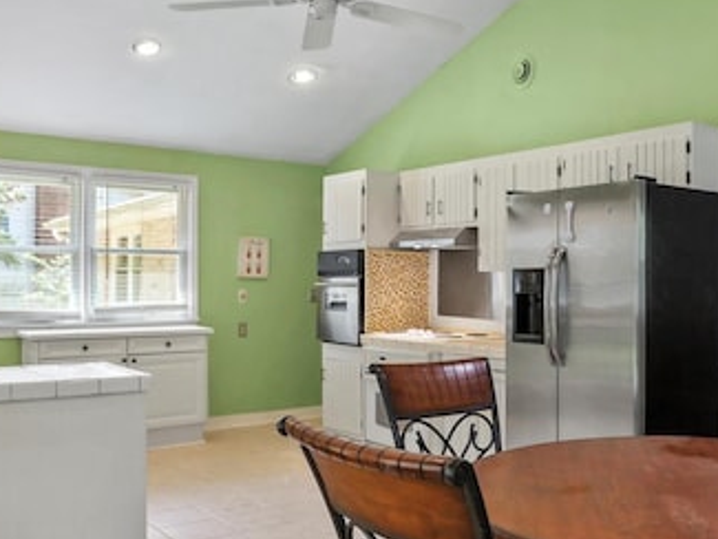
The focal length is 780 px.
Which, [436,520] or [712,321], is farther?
[712,321]

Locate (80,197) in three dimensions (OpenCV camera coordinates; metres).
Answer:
(-2.08, -0.55, 6.30)

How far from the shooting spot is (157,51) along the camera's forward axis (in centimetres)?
523

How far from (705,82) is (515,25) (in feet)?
5.22

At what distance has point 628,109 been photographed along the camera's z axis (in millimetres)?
4420

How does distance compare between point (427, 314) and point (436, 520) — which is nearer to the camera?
point (436, 520)

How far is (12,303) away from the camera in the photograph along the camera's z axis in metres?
6.04

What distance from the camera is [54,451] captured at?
3182 millimetres

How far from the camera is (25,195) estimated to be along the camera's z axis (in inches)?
241

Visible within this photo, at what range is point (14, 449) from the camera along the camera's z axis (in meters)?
3.11

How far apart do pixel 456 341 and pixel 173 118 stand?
2741 mm

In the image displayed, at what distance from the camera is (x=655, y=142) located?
3994mm

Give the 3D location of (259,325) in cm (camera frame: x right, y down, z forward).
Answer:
(-83, 49, 696)

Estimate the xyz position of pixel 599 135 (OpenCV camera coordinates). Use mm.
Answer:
(1453, -805, 4567)

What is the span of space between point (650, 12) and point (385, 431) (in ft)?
10.6

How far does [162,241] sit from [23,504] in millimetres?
3697

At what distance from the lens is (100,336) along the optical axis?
233 inches

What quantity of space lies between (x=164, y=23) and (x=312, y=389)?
3.54m

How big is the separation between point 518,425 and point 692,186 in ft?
5.02

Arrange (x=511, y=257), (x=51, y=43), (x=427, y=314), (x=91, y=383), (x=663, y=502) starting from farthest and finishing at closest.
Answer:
(x=427, y=314), (x=51, y=43), (x=511, y=257), (x=91, y=383), (x=663, y=502)

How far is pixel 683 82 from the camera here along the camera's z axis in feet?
13.5

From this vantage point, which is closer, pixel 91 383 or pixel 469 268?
pixel 91 383

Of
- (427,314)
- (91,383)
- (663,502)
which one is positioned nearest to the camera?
(663,502)
